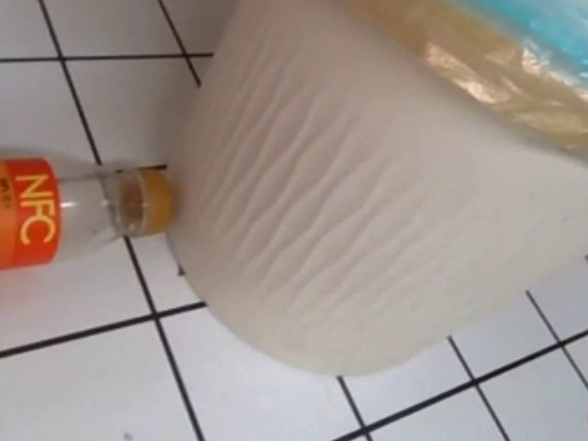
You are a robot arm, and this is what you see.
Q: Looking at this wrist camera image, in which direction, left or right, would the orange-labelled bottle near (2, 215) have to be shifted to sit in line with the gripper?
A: Right.
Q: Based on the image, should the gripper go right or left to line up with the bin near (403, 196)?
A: Right.
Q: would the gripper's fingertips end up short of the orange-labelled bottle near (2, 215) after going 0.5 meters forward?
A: No.
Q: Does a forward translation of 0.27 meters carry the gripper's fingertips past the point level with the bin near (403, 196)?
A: Yes.
